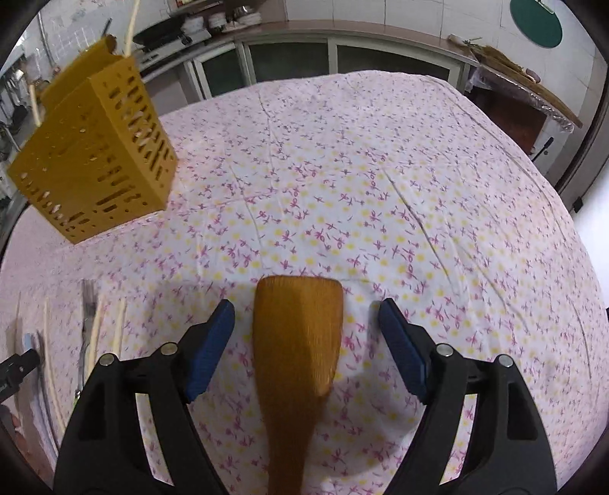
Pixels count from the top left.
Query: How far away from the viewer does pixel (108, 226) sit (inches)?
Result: The camera is 6.6 in from pixel (108, 226).
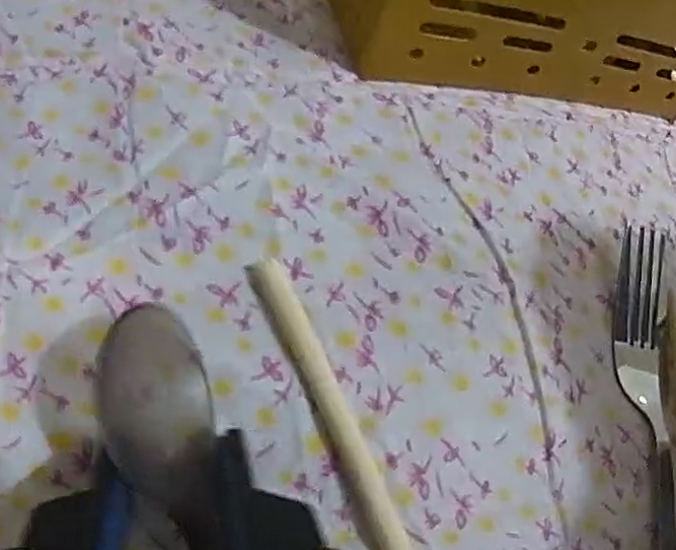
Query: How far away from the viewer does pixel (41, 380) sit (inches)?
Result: The camera is 4.6 in from pixel (41, 380).
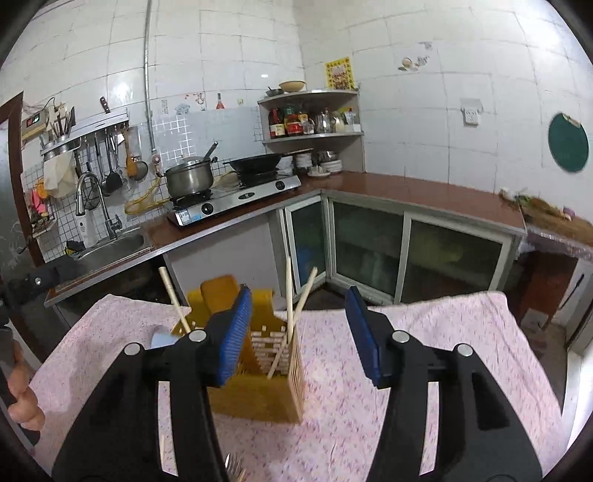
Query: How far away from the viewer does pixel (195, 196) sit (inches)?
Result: The camera is 42.0 in from pixel (195, 196).
